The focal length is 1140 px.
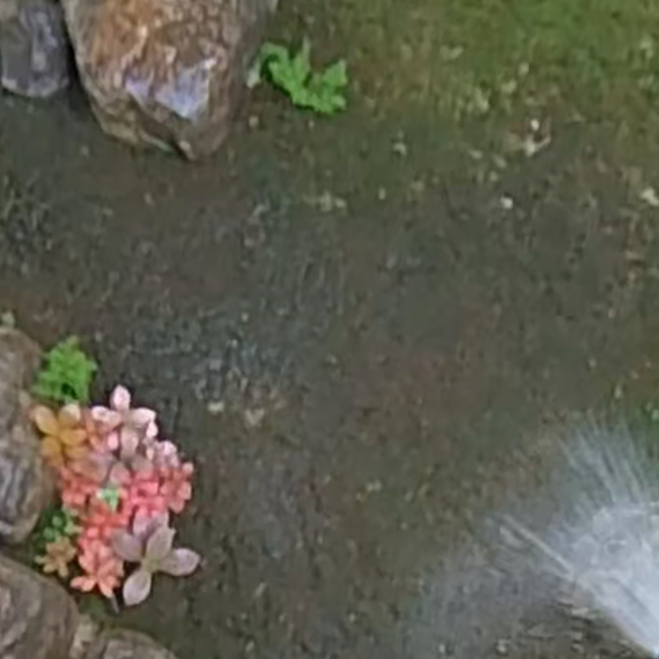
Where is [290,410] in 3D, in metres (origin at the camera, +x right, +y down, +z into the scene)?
(-0.044, 0.091, 1.265)

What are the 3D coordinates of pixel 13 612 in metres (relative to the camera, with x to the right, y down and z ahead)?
(-0.315, 0.281, 1.101)

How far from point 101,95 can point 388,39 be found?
0.33 metres

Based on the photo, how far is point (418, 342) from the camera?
4.177 ft

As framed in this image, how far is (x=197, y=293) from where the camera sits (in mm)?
1286

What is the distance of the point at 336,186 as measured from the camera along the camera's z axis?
1.32 meters

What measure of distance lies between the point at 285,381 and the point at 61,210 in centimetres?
31.7

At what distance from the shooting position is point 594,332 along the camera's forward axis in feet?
4.11

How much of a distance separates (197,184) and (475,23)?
36.6cm

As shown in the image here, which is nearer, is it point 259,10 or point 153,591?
point 153,591

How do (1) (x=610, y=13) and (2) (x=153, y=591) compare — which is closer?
(2) (x=153, y=591)

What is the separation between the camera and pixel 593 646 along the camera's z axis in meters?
1.20

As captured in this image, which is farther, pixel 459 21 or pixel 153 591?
pixel 459 21

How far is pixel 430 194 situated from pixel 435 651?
1.653 ft

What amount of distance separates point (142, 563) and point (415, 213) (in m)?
0.49

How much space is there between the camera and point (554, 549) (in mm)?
1222

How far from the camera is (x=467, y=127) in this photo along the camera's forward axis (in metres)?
1.29

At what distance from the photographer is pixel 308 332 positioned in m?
1.28

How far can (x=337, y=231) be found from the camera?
4.304 feet

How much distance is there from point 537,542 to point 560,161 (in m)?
0.41

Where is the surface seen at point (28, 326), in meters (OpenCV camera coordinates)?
(-0.331, -0.003, 1.252)
